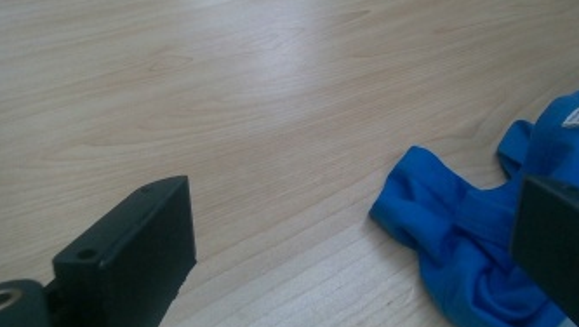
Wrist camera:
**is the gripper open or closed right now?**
The gripper is open, with a wide gap between its two fingers.

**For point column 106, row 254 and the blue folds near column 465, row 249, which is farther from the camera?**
The blue folds near column 465, row 249

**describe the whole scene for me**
The view looks down on a light wood-grain surface that fills most of the frame and is mostly bare. A crumpled blue cloth sits on the right, running out of the frame and partly hidden behind a dark gripper finger. The other dark finger is at the lower left.

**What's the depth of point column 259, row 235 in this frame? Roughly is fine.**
Approx. 20 cm

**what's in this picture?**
A blue piece of fabric lies crumpled on a light wood-grain surface, with two dark gripper fingers at the edges of the frame.

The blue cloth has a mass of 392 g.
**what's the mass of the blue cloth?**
The blue cloth has a mass of 392 g.

